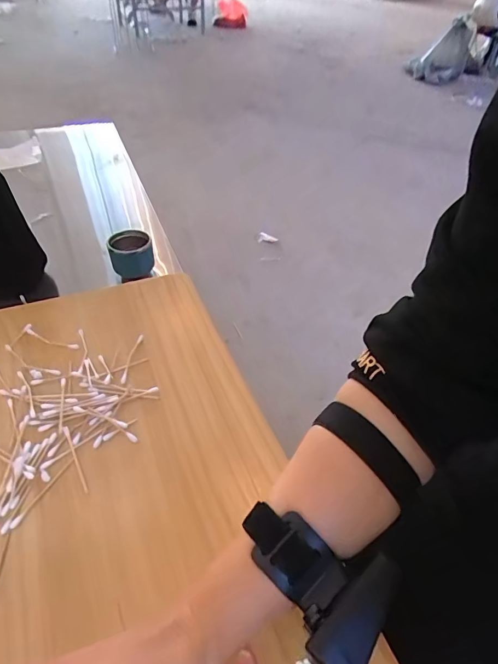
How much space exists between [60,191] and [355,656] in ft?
3.547

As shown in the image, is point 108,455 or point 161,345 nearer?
point 108,455

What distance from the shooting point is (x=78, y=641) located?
269 mm

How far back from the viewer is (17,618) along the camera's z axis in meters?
0.274

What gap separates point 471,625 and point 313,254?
1.491 metres

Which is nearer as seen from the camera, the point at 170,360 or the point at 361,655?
the point at 361,655

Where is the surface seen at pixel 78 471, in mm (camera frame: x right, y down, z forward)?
(-147, 120, 353)

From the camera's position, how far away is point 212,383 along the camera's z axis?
44.3cm

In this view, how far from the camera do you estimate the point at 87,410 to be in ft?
1.301

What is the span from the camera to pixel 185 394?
42.8 centimetres

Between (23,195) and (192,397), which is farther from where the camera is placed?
(23,195)

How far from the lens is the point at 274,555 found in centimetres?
22.6

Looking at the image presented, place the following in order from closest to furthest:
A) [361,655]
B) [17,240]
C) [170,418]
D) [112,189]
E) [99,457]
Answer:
[361,655] < [99,457] < [170,418] < [17,240] < [112,189]

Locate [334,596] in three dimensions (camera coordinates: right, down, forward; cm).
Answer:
(4.8, 15.0, 23.2)

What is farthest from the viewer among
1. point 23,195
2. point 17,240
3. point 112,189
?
point 112,189

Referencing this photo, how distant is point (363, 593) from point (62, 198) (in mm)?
1082

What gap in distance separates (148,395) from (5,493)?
5.74 inches

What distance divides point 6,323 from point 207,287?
1.350m

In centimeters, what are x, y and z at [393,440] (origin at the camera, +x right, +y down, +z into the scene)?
(9.5, 7.1, 27.5)

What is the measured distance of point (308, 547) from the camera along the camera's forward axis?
0.751 feet

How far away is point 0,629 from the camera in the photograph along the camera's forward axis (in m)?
0.269

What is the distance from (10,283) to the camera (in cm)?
62.5

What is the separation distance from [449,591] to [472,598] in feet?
0.048
